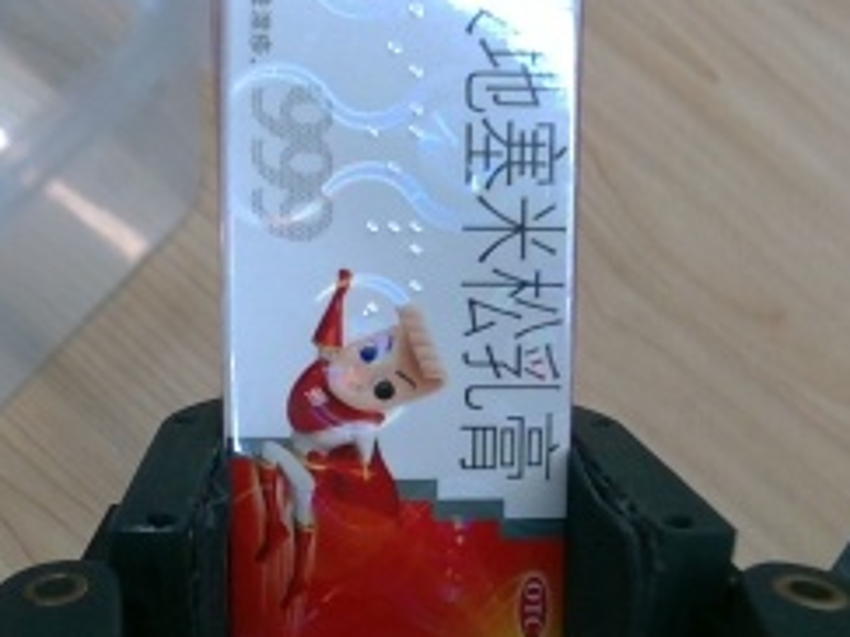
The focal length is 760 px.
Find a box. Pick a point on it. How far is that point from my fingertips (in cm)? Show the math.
Where the fingertips would meet: pixel (377, 453), depth ~ 11.2 cm
Box: pixel (397, 92), depth ~ 8.6 cm
Forward = object depth - fingertip depth = 8.6 - 11.2 = -2.6 cm
Right of the fingertips ~ 0.0 cm
Down from the fingertips ~ -4.2 cm
Total distance = sqrt(forward**2 + right**2 + down**2) = sqrt((-2.6)**2 + 0.0**2 + (-4.2)**2) = 4.9 cm
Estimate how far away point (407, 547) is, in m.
0.088
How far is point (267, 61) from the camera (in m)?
0.085
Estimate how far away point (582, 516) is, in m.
0.085
